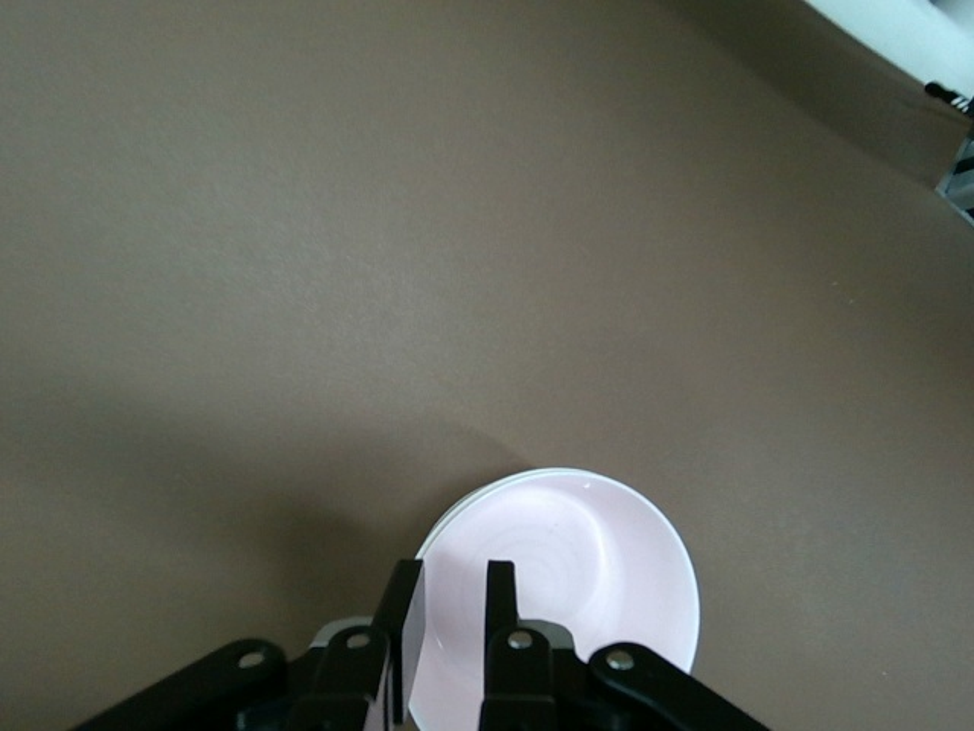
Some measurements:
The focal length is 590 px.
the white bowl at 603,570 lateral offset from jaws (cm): right by 6.0
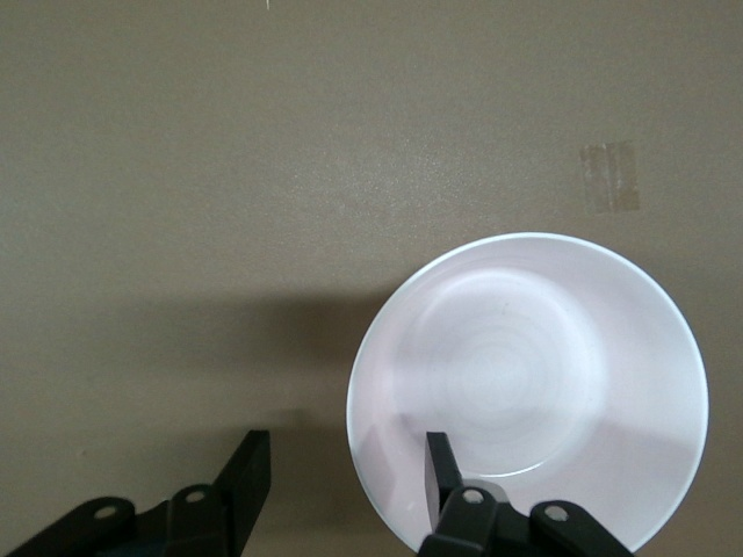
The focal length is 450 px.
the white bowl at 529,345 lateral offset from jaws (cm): right by 7.6
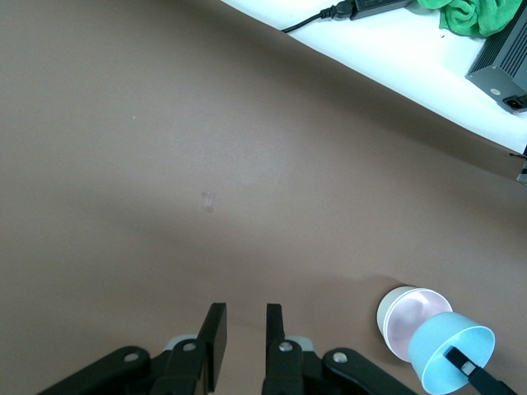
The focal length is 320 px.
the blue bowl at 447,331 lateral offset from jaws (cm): right by 26.0
